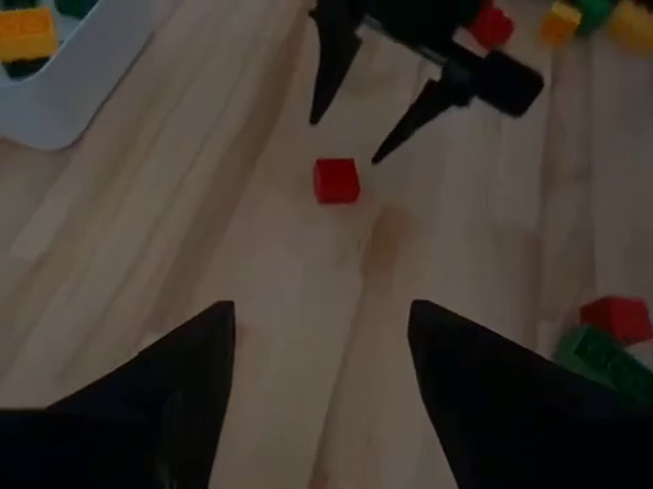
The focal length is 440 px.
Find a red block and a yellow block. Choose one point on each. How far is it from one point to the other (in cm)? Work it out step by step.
Red block: at (618, 314), depth ≈ 31.6 cm
Yellow block: at (10, 34), depth ≈ 33.6 cm
Offset in the image plane ≈ 50.2 cm
Depth offset = 33.6 - 31.6 = 2.0 cm
Straight-line distance = √(offset in the image plane² + depth offset²) = √(50.2² + 2.0²) = 50.2 cm
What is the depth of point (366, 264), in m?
0.345
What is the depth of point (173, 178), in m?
0.362
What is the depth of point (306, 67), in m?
0.434
